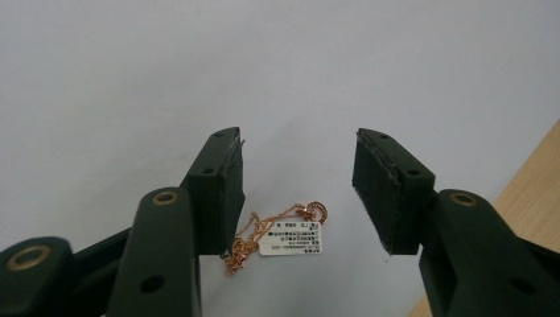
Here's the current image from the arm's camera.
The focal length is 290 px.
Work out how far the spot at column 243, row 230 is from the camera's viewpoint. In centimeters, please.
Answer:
About 13.8cm
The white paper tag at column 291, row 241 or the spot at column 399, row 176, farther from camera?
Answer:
The white paper tag at column 291, row 241
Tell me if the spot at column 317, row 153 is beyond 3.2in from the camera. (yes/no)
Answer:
Yes
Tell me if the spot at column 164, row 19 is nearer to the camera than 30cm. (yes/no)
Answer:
Yes
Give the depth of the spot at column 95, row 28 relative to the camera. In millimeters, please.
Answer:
About 167mm
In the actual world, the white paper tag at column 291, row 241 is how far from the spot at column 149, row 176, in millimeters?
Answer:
About 76mm
